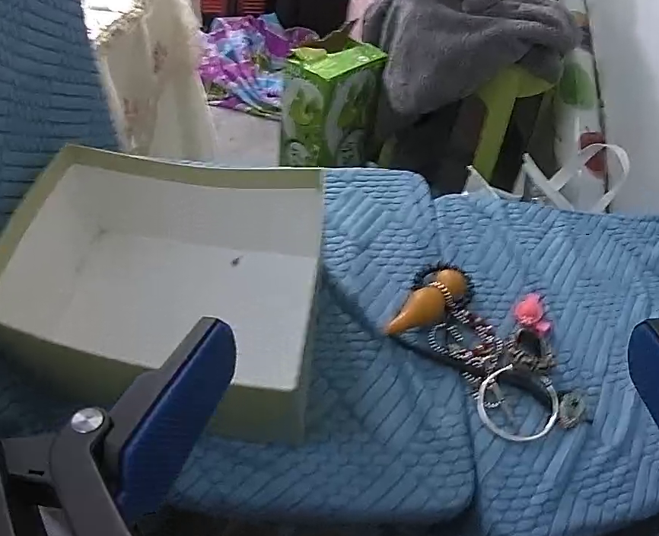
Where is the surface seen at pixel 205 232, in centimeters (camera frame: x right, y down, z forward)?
(-11.2, -2.8, 41.1)

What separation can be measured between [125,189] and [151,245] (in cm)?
6.8

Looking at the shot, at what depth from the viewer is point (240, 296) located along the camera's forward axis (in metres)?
0.399

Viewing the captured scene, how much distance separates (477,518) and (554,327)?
191 mm

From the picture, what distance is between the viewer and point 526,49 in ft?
2.008

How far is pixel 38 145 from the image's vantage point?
0.338 metres

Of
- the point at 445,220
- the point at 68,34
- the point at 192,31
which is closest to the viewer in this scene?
the point at 68,34

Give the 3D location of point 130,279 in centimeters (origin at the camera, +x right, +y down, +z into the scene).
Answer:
(-18.5, 1.6, 40.7)

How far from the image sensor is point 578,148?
0.769 metres

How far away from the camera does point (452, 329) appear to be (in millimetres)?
385

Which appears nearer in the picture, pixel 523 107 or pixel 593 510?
pixel 593 510

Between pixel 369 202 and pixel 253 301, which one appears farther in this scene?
pixel 369 202

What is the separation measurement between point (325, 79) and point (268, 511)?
26.51 inches

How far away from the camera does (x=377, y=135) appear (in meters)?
0.941

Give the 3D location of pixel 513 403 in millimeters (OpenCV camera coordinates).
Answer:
(140, 113, 344)

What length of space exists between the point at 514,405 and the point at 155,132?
669mm

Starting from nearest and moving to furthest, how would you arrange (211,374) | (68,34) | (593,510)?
(211,374) → (593,510) → (68,34)

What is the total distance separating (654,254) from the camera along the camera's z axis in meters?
0.456

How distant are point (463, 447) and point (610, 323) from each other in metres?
0.206

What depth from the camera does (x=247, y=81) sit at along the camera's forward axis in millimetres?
1255

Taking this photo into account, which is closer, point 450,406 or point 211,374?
point 211,374

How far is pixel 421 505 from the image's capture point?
0.972 feet

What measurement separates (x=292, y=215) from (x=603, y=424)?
1.027 ft
